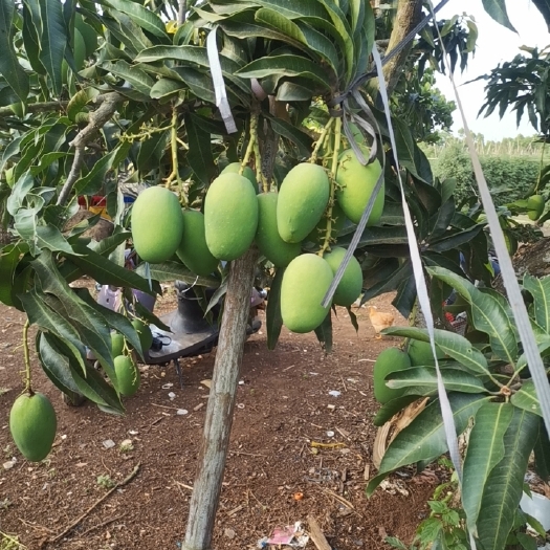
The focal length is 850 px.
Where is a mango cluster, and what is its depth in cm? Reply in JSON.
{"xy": [266, 229], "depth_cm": 120.4}
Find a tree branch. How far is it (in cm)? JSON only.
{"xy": [87, 136], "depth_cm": 138.2}
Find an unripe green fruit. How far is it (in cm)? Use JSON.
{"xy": [229, 216], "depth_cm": 114.1}
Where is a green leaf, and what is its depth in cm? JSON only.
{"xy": [483, 456], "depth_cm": 121.3}
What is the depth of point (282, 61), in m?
1.172
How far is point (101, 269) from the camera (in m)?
1.363
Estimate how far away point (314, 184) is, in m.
1.138
